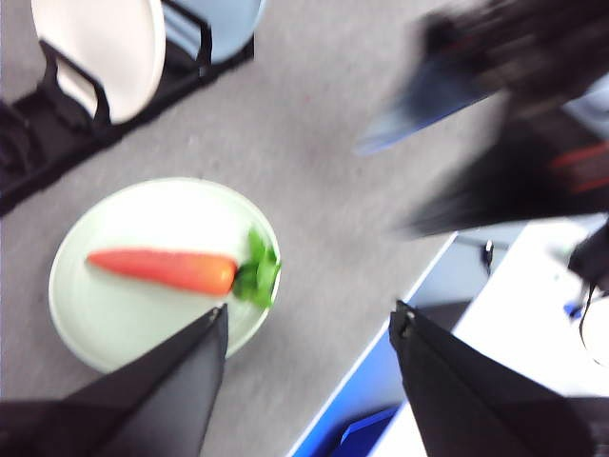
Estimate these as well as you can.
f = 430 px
What does the orange carrot @ 207,273 measure across in millimetres? A rough figure will do. Answer in JSON. -> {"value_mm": 30}
How long is the orange carrot @ 207,273 please in millimetres? A rough figure will do. Answer in JSON. -> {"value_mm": 129}
